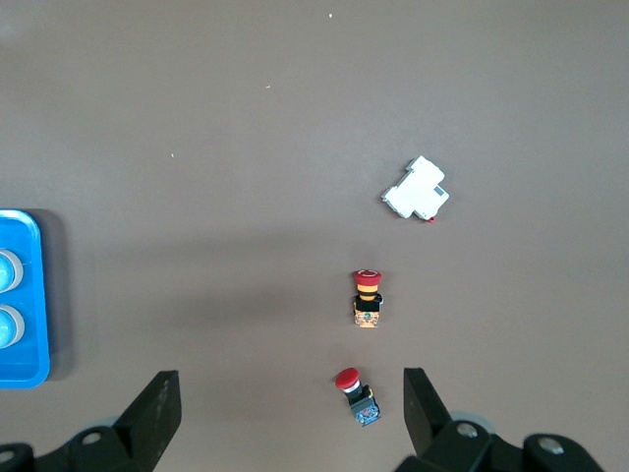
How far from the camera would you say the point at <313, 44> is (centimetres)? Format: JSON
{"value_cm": 52.2}
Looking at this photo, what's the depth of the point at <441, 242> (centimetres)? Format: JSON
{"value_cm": 55.0}
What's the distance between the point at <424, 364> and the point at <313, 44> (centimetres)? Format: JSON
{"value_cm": 48.9}
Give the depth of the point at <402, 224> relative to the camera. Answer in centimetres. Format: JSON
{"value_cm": 54.8}
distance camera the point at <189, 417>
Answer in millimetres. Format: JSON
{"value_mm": 589}
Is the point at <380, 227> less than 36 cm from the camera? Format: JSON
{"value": false}
